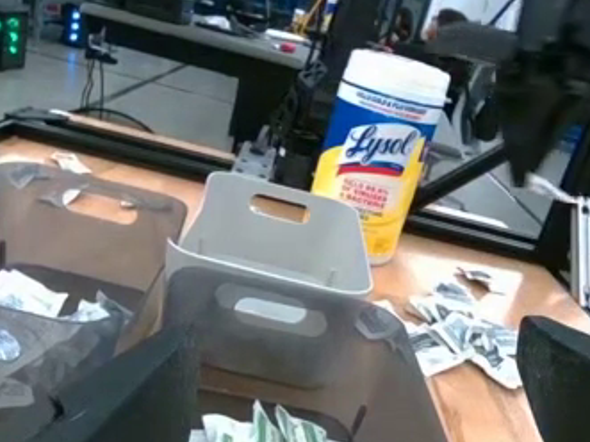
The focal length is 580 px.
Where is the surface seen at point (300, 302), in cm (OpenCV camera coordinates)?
(0.3, 4.9, 34.6)

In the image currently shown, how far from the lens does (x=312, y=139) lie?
2.388ft

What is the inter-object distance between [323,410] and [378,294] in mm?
214

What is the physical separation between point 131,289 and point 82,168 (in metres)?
0.285

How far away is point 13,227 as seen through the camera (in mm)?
440

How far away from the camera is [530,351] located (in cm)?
10.1

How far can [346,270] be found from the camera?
46.0 centimetres

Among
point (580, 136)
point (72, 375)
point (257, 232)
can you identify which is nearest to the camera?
point (72, 375)

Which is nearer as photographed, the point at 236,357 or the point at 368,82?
the point at 236,357

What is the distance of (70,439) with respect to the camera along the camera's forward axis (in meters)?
0.063

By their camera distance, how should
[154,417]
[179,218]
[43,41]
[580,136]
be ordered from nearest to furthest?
[154,417]
[179,218]
[580,136]
[43,41]

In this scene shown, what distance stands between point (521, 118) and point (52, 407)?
399 mm

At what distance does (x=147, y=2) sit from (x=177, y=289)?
1.000 m

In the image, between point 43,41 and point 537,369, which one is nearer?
point 537,369

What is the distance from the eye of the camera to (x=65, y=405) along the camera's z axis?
72mm

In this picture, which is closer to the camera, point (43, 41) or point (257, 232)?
point (257, 232)

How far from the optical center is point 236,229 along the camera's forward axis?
0.543 metres

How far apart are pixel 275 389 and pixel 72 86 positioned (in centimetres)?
440.8

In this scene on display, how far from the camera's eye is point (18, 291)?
0.350 metres

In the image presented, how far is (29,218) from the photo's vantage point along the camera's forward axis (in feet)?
1.445

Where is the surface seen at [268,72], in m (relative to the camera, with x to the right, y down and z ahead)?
(-0.053, -0.296, 1.162)

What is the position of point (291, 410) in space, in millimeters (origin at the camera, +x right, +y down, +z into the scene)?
(-2, 119, 359)

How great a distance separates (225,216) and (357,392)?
0.237 m
